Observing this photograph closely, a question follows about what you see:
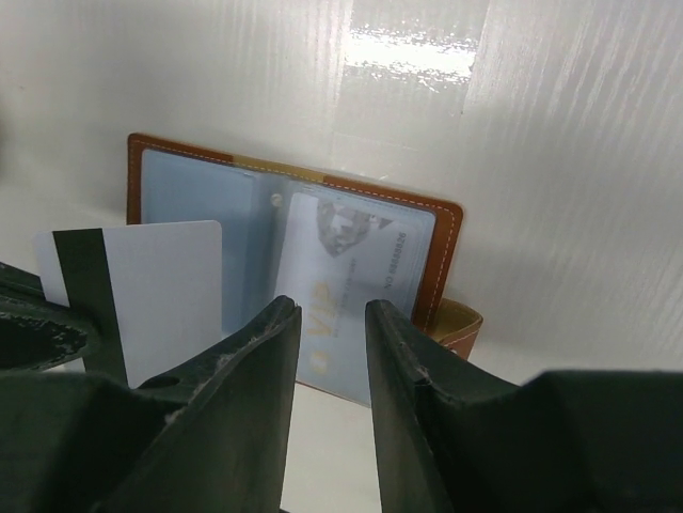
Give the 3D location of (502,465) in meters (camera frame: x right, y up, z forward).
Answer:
(0.014, -0.020, 0.037)

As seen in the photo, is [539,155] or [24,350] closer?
[24,350]

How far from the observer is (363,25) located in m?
0.153

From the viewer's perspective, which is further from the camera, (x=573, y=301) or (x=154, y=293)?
(x=573, y=301)

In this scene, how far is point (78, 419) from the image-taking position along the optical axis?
0.096 ft

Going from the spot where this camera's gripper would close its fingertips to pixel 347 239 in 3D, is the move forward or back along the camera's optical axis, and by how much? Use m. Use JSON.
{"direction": "forward", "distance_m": 0.024}

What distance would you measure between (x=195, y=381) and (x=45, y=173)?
20.3 cm

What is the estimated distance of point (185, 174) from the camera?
185mm

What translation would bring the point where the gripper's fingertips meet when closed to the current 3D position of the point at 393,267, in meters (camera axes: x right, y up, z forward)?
(0.021, 0.010, 0.022)

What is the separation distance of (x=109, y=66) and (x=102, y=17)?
20mm

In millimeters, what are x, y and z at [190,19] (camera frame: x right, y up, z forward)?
(-66, 94, 168)

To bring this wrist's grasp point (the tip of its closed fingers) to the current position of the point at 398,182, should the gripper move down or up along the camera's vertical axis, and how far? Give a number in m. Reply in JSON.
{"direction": "up", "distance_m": 0.045}

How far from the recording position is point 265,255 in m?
0.187

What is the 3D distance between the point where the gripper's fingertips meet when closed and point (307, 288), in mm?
38

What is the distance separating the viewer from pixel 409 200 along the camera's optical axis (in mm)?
166

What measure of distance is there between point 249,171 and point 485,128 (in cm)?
9.7

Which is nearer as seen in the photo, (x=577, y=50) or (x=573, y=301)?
(x=577, y=50)

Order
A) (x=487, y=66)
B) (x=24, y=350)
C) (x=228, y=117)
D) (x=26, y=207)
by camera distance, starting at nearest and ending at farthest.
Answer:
1. (x=24, y=350)
2. (x=487, y=66)
3. (x=228, y=117)
4. (x=26, y=207)

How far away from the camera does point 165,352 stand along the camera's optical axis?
14.5 centimetres

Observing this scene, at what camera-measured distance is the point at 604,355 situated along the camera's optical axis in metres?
0.167

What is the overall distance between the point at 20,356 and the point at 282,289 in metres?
0.098

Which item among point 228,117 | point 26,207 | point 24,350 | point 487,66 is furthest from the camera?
point 26,207

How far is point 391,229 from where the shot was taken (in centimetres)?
16.7

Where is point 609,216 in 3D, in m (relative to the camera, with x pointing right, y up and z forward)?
(0.096, 0.011, 0.151)

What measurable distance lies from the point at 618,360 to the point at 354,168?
13.3 centimetres

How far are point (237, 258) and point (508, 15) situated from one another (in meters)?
0.144

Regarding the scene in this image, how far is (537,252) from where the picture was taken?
0.530 ft
